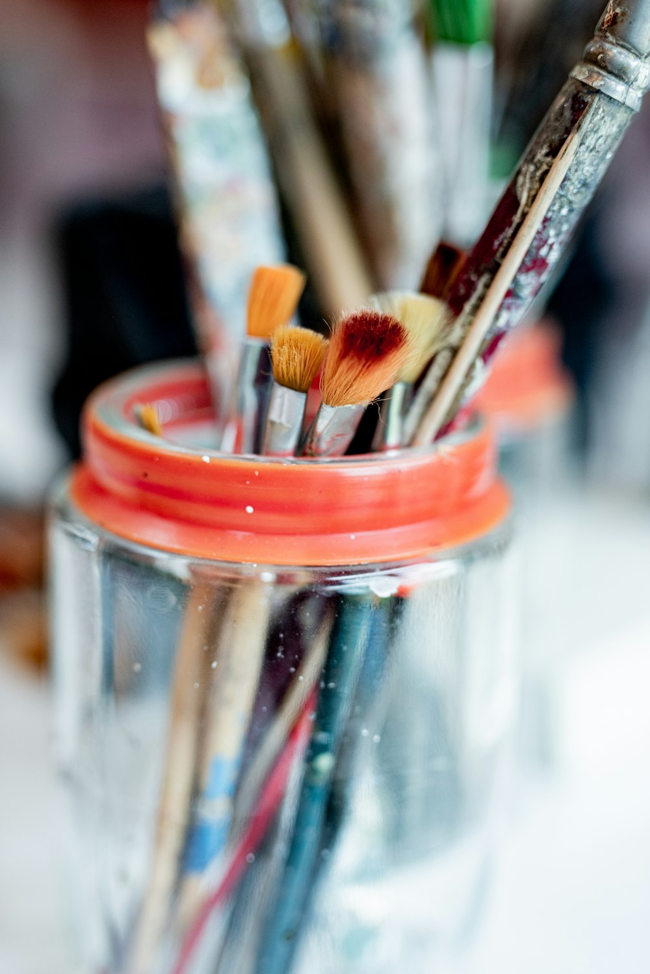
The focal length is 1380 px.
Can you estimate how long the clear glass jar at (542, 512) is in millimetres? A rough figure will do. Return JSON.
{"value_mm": 128}
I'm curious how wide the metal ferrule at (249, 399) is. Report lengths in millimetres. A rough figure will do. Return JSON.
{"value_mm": 6}
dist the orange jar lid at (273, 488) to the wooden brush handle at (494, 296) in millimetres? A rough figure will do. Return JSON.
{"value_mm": 53}
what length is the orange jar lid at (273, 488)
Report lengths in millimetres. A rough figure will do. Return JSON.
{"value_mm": 79}
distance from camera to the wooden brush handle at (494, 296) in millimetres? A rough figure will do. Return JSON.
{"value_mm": 248}
